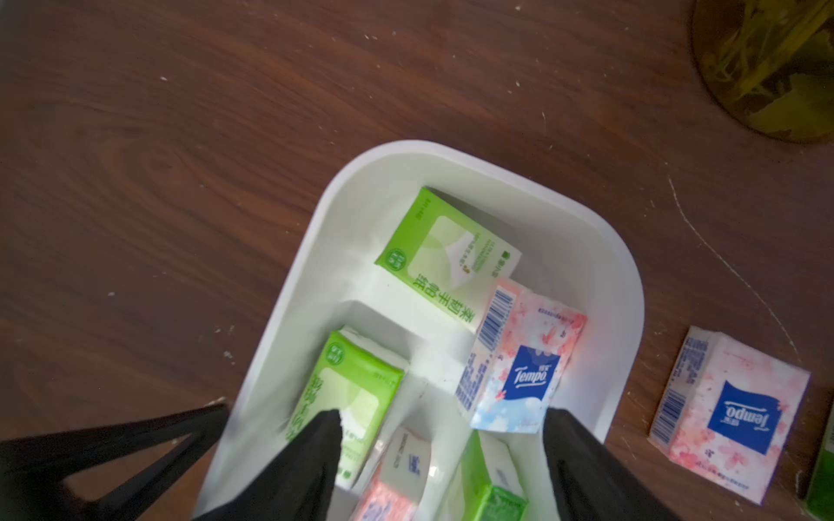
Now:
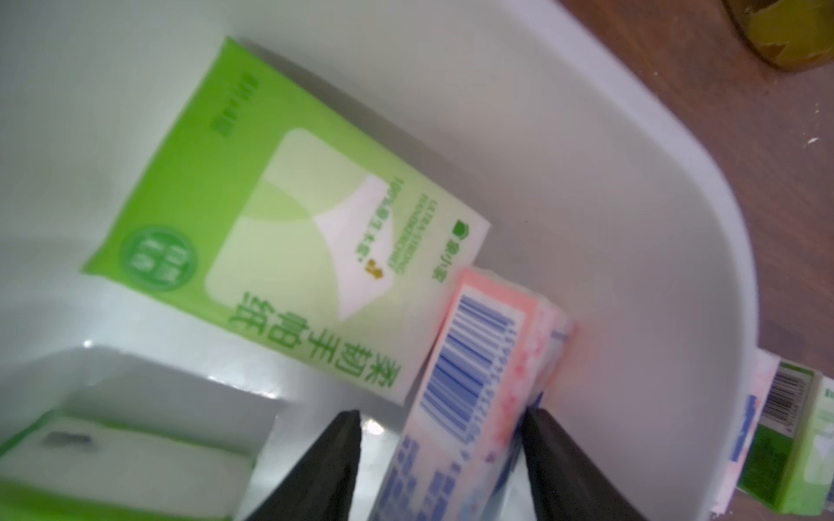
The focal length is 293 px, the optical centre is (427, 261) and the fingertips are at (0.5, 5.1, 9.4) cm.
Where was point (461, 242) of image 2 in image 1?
[506, 260]
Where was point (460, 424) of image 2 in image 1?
[491, 343]
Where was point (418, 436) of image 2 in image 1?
[476, 351]
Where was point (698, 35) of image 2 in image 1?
[704, 134]
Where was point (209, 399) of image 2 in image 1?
[393, 330]
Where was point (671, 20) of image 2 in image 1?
[676, 130]
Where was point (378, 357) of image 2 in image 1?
[465, 307]
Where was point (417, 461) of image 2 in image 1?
[474, 361]
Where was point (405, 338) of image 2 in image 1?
[479, 301]
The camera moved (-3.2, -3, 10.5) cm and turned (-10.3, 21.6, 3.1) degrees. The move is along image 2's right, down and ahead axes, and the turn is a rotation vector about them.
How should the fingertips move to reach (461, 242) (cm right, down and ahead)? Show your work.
Match in image 1: (506, 260)
Lens distortion: small
Without the rotation = (506, 260) rotated by (10.3, -21.6, -3.1) degrees = (392, 206)
Shift in x = 392 - 461 = -69 px
Pixels from centre = 392 - 427 = -35 px
Depth = (focal length · move right - pixels from centre · move ahead) / shift = (293 · (-3.2) - (-35) · 10.5) / (-69) = (-937.6 - (-367.5)) / (-69) = -570.1 / (-69) = 8.3 cm
Right of the camera = (x - centre x) · depth / focal length = (461 - 427) · 8.3 / 293 = 1.0 cm
Down from the camera = (y - centre y) · depth / focal length = (242 - 261) · 8.3 / 293 = -0.5 cm
From the fingertips = (right, down, depth) - fingertips = (1.0, -0.5, 8.3) - (0.5, 5.1, 9.4) = (0.5, -5.6, -1.1) cm
Would closing now pinch that exact spot? no
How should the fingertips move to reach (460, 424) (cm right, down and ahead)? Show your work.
Match in image 1: (491, 343)
Lens distortion: small
Without the rotation = (491, 343) rotated by (10.3, -21.6, -3.1) degrees = (381, 287)
Shift in y = 287 - 424 = -137 px
Pixels from centre = 287 - 261 = 26 px
Depth = (focal length · move down - pixels from centre · move ahead) / shift = (293 · (-3) - 26 · 10.5) / (-137) = (-879 - 273) / (-137) = -1152 / (-137) = 8.4 cm
Right of the camera ≈ 0.9 cm
Down from the camera ≈ 4.4 cm
From the fingertips = (right, down, depth) - fingertips = (0.9, 4.4, 8.4) - (0.5, 5.1, 9.4) = (0.4, -0.7, -1.0) cm
Would closing now pinch that exact spot? maybe
